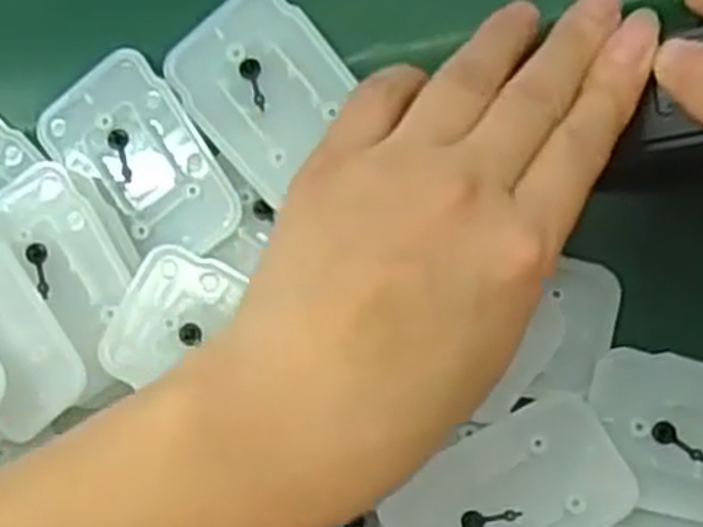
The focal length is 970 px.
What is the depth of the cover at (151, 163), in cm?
30.3
